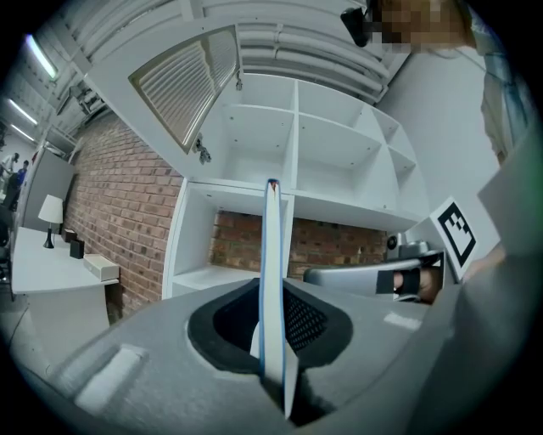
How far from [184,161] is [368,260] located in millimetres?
960

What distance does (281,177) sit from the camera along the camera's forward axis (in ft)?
1.94

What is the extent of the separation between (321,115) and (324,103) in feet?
0.27

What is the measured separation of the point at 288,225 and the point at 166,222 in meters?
0.64

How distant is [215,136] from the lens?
39.3cm

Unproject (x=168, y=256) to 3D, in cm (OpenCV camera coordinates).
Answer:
(-24.9, 9.7, 26.1)

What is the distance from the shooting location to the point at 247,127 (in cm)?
47.4

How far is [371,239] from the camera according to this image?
654mm

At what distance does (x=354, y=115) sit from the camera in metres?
0.57

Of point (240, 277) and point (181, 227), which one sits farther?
point (240, 277)

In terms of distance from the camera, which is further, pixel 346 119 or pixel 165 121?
pixel 346 119

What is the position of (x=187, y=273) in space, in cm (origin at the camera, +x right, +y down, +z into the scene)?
(-22.7, 15.9, 30.4)

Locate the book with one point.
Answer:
(272,254)

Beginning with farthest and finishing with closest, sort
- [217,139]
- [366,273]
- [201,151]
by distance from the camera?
[217,139]
[201,151]
[366,273]

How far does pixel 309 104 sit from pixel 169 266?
3.093 feet

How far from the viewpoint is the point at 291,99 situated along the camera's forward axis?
51.7 cm

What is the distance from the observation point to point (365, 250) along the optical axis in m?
0.64

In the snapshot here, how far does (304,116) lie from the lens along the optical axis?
0.39m
